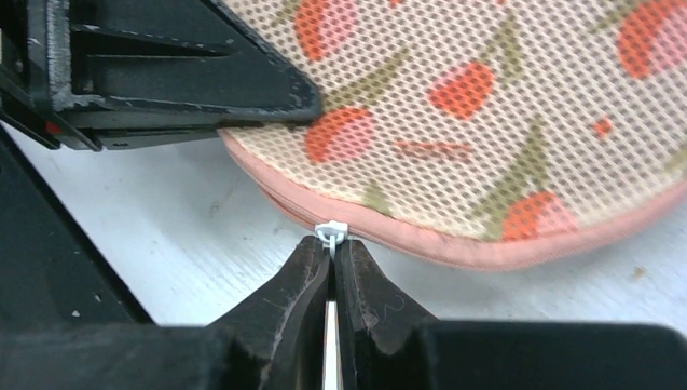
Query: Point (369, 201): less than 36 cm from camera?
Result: Yes
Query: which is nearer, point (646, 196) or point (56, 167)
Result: Point (646, 196)
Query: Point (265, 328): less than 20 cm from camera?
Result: Yes
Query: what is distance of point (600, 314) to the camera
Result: ~17.4 cm
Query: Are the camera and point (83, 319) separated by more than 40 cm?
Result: No
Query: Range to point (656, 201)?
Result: ~14.1 cm
